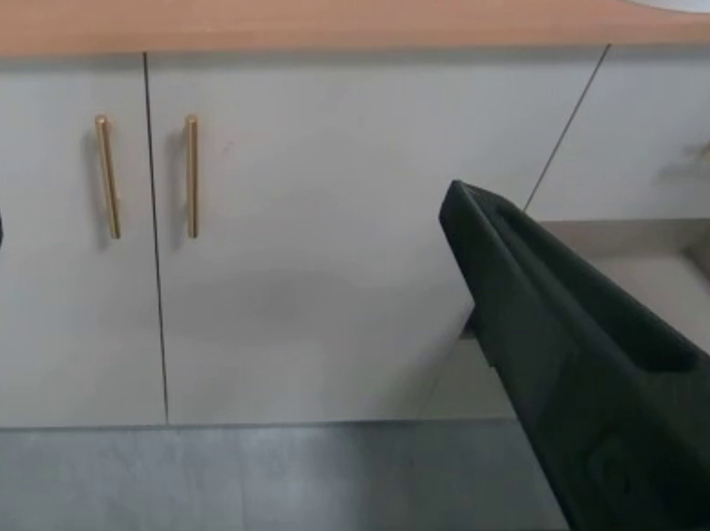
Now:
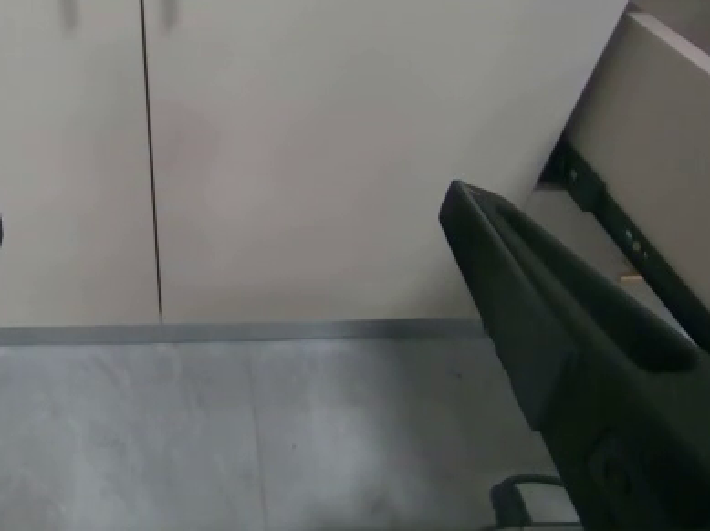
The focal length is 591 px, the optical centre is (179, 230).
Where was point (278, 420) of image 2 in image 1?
[262, 500]
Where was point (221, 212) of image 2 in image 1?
[215, 356]
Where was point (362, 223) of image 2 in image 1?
[325, 362]
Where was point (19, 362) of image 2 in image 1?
[47, 446]
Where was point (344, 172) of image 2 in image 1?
[309, 331]
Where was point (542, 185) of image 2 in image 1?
[466, 337]
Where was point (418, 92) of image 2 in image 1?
[363, 285]
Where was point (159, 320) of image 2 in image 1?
[165, 421]
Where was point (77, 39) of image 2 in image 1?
[108, 258]
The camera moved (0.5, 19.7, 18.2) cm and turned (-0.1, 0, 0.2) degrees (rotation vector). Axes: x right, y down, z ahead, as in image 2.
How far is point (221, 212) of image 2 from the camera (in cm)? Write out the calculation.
Same point in image 1: (215, 356)
Lens distortion: small
Corrected for the turn = (215, 356) rotated by (0.1, 0, -0.2) degrees = (215, 355)
Disparity in y = 355 − 212 = 143 px
Pixels from centre = 355 − 230 = 125 px
Depth = (focal length × move down − pixels from centre × move ahead) ÷ disparity = (591 × 19.7 − 125 × 18.2) ÷ 143 = (11642.7 − 2275) ÷ 143 = 9367.7 ÷ 143 = 65.5 cm
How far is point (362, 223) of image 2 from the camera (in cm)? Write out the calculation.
Same point in image 1: (325, 362)
Lens distortion: small
Corrected for the turn = (325, 362) rotated by (0.1, 0, -0.2) degrees = (325, 360)
Disparity in y = 360 − 223 = 137 px
Pixels from centre = 360 − 230 = 130 px
Depth = (focal length × move down − pixels from centre × move ahead) ÷ disparity = (591 × 19.7 − 130 × 18.2) ÷ 137 = (11642.7 − 2366) ÷ 137 = 9276.7 ÷ 137 = 67.7 cm
